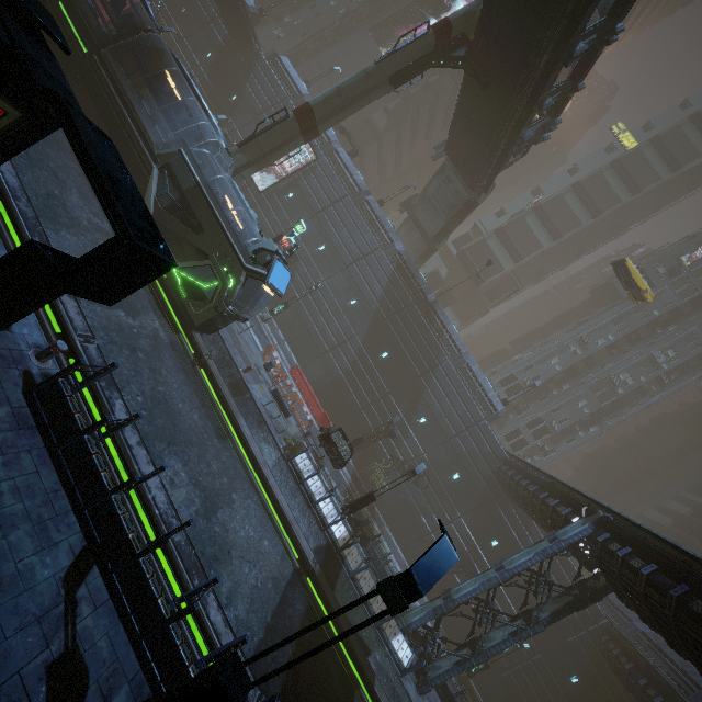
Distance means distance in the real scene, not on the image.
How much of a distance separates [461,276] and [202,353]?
43.4 meters

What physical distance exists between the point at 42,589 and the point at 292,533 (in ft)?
34.4

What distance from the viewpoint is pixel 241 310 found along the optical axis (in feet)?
53.7

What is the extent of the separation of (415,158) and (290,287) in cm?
4688

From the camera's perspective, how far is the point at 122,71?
54.6 feet

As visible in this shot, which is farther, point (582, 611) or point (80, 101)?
point (582, 611)

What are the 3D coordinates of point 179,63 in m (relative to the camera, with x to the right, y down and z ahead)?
(-8.51, -14.27, 17.39)

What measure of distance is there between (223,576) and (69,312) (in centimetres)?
867

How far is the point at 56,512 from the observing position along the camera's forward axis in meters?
5.99

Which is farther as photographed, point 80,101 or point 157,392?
point 80,101

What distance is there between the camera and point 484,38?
19312mm

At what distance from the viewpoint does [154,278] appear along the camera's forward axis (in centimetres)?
629

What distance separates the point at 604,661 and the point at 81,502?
3986cm

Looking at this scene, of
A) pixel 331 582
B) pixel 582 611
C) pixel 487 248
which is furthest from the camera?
pixel 487 248

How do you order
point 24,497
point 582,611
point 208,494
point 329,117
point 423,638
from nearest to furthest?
point 24,497 < point 208,494 < point 423,638 < point 329,117 < point 582,611

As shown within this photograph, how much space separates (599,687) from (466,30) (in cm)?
4749

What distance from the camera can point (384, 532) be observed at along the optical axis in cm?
2809

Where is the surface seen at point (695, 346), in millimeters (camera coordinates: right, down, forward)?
(41708, -597, 42438)

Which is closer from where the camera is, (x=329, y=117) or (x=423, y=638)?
(x=423, y=638)

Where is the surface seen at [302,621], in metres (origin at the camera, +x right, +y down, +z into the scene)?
(-1.81, 10.02, 13.01)

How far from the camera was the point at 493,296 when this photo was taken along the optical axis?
167 ft

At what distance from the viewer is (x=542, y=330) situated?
6000 centimetres

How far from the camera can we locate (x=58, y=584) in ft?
17.9
